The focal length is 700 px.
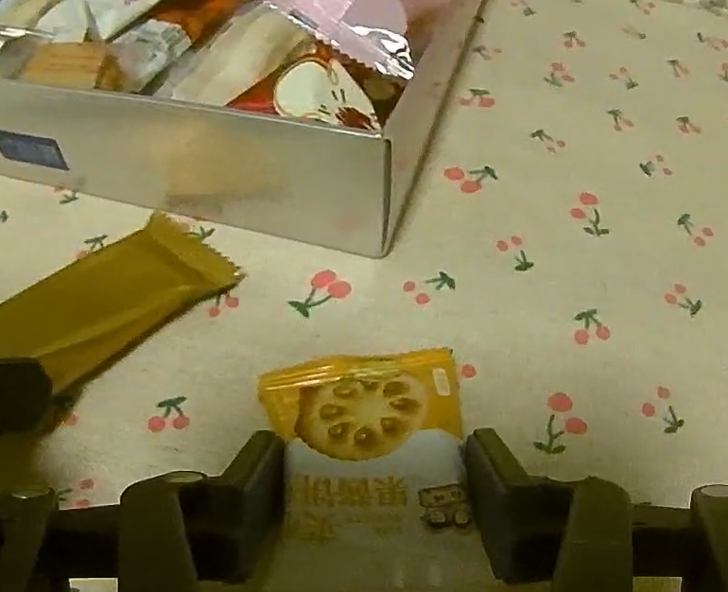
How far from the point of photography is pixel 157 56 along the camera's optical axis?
0.860 feet

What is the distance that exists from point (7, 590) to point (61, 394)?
12.5cm

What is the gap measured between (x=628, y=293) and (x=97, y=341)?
15.1 cm

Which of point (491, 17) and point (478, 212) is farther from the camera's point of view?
point (491, 17)

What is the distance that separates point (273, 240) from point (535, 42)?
15.5 centimetres

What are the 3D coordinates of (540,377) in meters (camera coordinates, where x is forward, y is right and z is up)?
(0.183, 0.047, -0.022)

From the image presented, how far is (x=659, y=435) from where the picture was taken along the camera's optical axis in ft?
0.560

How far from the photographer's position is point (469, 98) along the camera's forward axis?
25.8 cm

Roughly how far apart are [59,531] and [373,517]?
2.99 inches

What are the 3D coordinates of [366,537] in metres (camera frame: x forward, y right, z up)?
(0.141, 0.000, -0.050)

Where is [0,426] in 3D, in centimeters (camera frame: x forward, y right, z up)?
(14.4, -8.3, -3.0)

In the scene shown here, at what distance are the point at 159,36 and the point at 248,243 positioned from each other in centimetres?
11.7

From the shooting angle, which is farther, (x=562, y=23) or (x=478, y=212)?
(x=562, y=23)

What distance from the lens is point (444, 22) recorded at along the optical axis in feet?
0.693

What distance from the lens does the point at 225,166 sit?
19.5 centimetres

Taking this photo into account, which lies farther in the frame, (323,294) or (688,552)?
(323,294)

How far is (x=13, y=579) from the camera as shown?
0.214 feet

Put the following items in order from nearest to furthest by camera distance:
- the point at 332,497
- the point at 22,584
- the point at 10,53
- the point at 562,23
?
the point at 22,584
the point at 332,497
the point at 10,53
the point at 562,23

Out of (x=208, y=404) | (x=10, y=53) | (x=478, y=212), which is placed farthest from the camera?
(x=10, y=53)

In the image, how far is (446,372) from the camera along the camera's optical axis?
173mm

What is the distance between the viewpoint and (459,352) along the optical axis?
0.618 ft

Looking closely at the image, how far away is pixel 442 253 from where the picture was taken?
0.690 ft

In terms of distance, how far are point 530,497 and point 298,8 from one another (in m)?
0.163
